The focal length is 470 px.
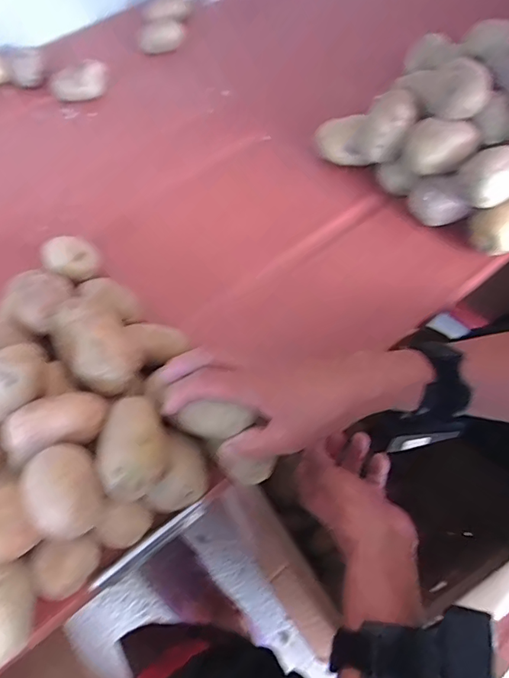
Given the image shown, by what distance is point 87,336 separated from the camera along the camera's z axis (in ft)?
1.290

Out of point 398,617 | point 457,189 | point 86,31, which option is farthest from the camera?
point 86,31

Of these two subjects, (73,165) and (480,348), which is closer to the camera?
(480,348)

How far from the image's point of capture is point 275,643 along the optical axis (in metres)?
0.684

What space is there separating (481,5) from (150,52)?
1.597ft

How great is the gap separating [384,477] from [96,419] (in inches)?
10.26

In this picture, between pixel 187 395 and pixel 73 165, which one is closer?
pixel 187 395

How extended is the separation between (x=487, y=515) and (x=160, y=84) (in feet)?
2.652

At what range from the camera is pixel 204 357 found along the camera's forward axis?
38.1cm

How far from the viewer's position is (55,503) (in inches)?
12.51

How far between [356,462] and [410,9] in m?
0.639

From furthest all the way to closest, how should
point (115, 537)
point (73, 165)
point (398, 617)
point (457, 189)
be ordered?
point (73, 165)
point (457, 189)
point (115, 537)
point (398, 617)

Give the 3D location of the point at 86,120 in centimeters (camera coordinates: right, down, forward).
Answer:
(-24.4, -31.6, 67.8)

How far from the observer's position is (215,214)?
2.066ft

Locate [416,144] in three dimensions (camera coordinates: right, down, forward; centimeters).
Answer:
(17.4, -20.9, 50.2)

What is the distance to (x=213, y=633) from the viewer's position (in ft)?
1.428

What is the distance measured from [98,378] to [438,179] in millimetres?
411

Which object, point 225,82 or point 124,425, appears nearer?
point 124,425

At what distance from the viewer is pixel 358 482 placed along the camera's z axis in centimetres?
36.8

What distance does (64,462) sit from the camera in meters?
0.336

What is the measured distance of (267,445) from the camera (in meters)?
0.356

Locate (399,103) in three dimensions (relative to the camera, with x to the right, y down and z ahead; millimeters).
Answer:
(164, -267, 531)

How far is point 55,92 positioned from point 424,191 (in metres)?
0.547
